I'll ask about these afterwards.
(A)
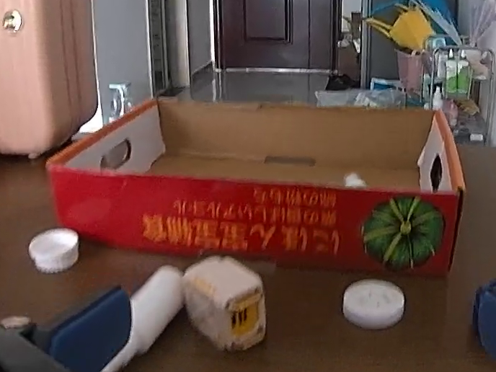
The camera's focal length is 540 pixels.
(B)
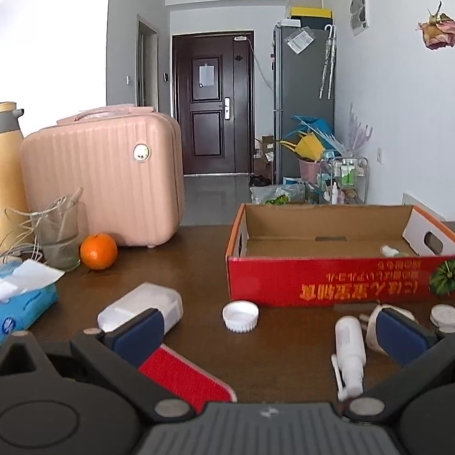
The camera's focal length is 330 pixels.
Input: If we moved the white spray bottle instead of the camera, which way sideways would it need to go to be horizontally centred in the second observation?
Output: left
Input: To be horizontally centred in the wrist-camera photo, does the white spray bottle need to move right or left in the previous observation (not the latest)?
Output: right
